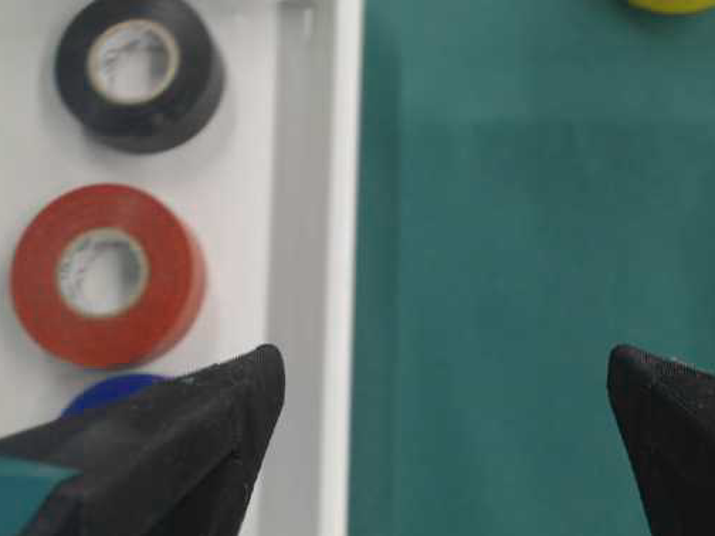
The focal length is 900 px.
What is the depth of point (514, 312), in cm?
37.6
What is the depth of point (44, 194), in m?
0.392
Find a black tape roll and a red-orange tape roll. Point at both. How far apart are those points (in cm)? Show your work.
Black tape roll: pixel (155, 121), depth ≈ 37.4 cm
Red-orange tape roll: pixel (95, 220), depth ≈ 36.7 cm
Offset across the image ≈ 4.8 cm
Depth offset = 37.4 - 36.7 = 0.7 cm
Total distance = √(offset across the image² + depth offset²) = √(4.8² + 0.7²) = 4.9 cm
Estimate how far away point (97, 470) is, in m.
0.102
